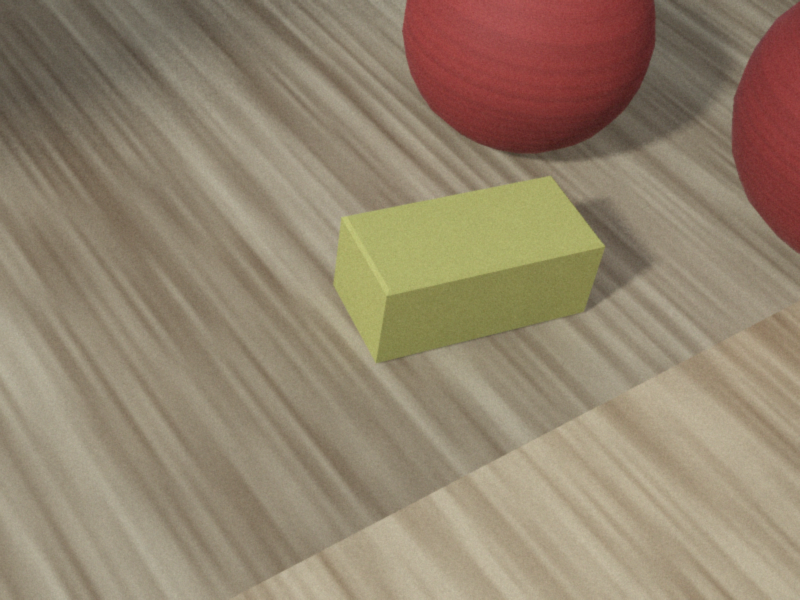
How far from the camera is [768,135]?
28.4cm

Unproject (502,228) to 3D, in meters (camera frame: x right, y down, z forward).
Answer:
(0.023, -0.016, 0.276)

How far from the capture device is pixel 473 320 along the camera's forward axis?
277 millimetres

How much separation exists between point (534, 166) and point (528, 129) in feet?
0.09

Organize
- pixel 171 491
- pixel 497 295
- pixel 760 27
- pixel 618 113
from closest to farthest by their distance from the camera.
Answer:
pixel 171 491, pixel 497 295, pixel 618 113, pixel 760 27

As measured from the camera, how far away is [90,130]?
1.047ft

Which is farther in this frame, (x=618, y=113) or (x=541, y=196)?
(x=618, y=113)

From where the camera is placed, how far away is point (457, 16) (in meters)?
0.30

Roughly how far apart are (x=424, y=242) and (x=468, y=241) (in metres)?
0.01

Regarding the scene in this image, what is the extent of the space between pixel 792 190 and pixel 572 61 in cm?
6.0

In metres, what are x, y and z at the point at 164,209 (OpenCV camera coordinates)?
(-0.058, -0.022, 0.301)

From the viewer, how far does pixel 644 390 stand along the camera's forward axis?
0.28m

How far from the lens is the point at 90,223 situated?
294 mm

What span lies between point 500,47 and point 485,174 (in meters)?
0.04

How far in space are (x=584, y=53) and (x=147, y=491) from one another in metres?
0.14

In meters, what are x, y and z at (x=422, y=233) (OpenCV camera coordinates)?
(0.005, -0.015, 0.272)

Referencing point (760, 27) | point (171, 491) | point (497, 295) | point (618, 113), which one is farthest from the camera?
point (760, 27)

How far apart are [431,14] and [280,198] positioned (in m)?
0.06

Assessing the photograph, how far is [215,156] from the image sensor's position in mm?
318

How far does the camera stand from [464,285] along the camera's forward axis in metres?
0.27

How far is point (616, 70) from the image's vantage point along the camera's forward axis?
30.1 cm

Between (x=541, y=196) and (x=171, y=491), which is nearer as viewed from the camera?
(x=171, y=491)
